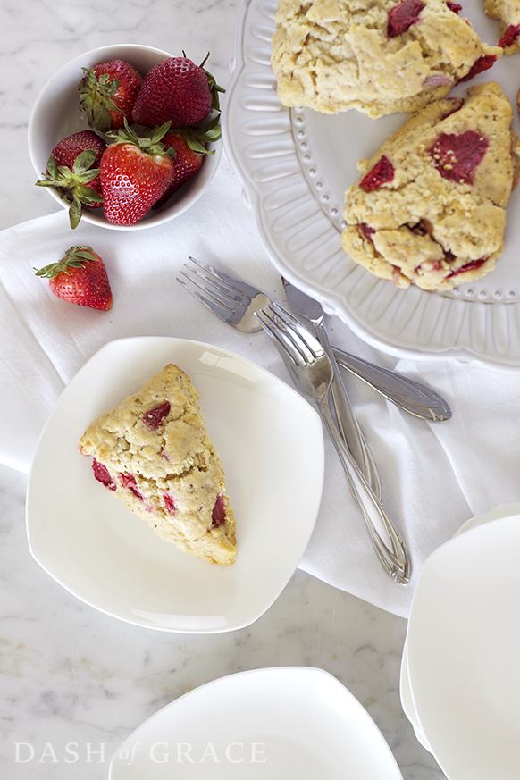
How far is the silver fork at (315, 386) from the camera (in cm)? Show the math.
Opposite edges: (266, 300), (409, 579)
Physical size ≈ 17.9 cm
Size in the image = √((409 − 266)² + (579 − 300)²) = 314 px
Focal length ≈ 1700 px
Distance from the camera = focal length × physical size / size in the image = 1700 × 17.9 / 314 = 96.9 cm
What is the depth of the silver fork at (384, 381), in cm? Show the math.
Opposite edges: (181, 271), (443, 421)
Physical size ≈ 17.3 cm
Size in the image = √((443 − 181)² + (421 − 271)²) = 302 px
Distance from the camera = focal length × physical size / size in the image = 1700 × 17.3 / 302 = 97.4 cm
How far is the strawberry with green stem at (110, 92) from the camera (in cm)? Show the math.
Opposite edges: (106, 61), (106, 131)
Physical size ≈ 3.9 cm
Size in the image = 131 − 61 = 70 px
Distance from the camera = focal length × physical size / size in the image = 1700 × 3.9 / 70 = 94.7 cm
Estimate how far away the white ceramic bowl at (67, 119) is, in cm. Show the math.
Opposite edges: (28, 139), (221, 140)
Physical size ≈ 10.7 cm
Size in the image = √((221 − 28)² + (140 − 139)²) = 193 px
Distance from the camera = focal length × physical size / size in the image = 1700 × 10.7 / 193 = 94.2 cm
